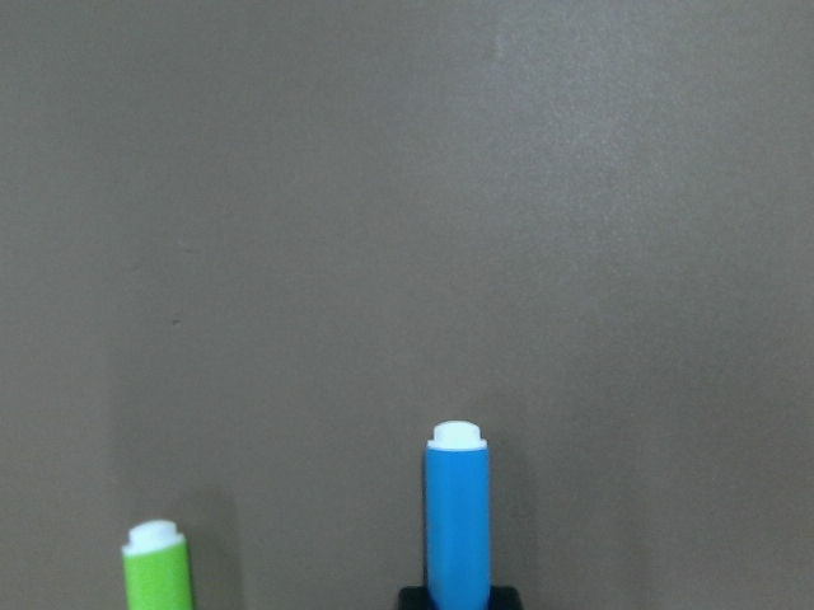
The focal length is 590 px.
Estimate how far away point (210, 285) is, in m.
0.17
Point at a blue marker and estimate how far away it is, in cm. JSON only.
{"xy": [455, 450], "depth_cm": 14.6}
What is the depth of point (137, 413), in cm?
17.0
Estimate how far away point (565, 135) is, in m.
0.17
